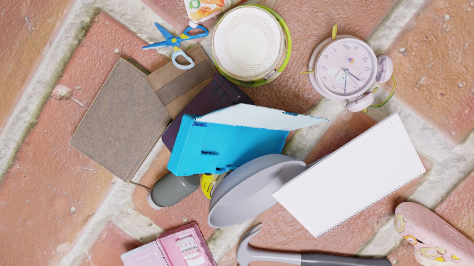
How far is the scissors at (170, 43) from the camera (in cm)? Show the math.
Edges: (145, 45), (189, 69)
True size parallel to the image plane: about 9.1 cm
Size in the image = sqrt((189 - 145)^2 + (69 - 45)^2) = 50 px
Focal length: about 340 px
Depth = focal length * true size / size in the image = 340 * 9.1 / 50 = 61.9 cm
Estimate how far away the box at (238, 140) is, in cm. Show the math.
Edges: (172, 149), (327, 120)
True size parallel to the image plane: about 25.7 cm
Size in the image = sqrt((327 - 172)^2 + (149 - 120)^2) = 158 px
Depth = focal length * true size / size in the image = 340 * 25.7 / 158 = 55.3 cm
